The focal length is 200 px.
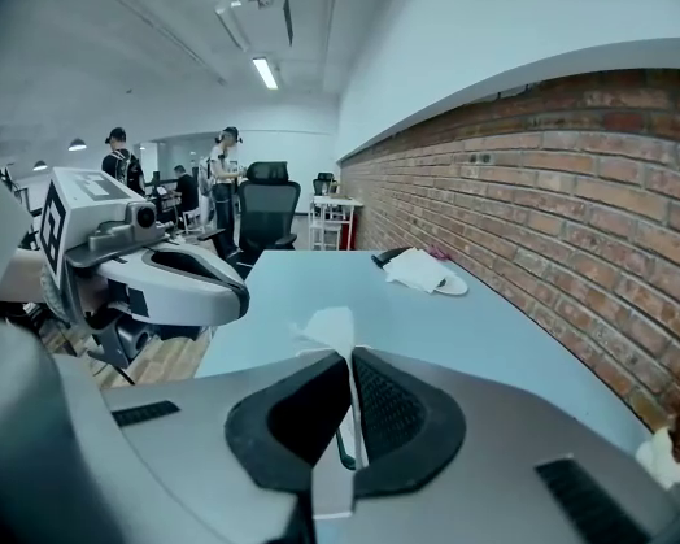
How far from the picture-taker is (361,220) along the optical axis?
93.49 inches

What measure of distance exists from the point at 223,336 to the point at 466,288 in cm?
66.6

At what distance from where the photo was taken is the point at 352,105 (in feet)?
7.12

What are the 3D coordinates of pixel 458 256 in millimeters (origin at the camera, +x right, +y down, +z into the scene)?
(499, -59, 741)

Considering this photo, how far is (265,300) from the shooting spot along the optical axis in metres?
0.49

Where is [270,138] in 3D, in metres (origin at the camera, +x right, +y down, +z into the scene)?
(-1.593, -2.926, 3.686)

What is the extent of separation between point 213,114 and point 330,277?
5176 millimetres

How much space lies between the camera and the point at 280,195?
137.3 cm

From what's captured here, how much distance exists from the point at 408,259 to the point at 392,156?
112.3cm

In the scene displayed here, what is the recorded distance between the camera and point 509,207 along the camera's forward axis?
475mm

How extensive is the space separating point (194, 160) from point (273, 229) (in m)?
4.48

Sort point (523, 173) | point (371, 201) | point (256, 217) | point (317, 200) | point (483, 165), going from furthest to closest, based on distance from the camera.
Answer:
point (317, 200) → point (371, 201) → point (256, 217) → point (483, 165) → point (523, 173)

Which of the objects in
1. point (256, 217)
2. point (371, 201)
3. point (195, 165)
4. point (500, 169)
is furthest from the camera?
point (195, 165)

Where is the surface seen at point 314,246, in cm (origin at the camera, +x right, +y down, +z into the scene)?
(-36.3, -36.7, 276.6)

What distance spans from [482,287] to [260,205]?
1484 mm

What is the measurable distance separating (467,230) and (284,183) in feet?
4.08

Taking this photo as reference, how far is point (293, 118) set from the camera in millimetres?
3536

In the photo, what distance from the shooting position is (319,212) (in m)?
2.73

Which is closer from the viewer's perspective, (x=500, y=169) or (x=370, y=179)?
(x=500, y=169)

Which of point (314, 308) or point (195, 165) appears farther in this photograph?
point (195, 165)

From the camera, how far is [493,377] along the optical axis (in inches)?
11.23

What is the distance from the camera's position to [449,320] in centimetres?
44.1

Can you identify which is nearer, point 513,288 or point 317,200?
point 513,288
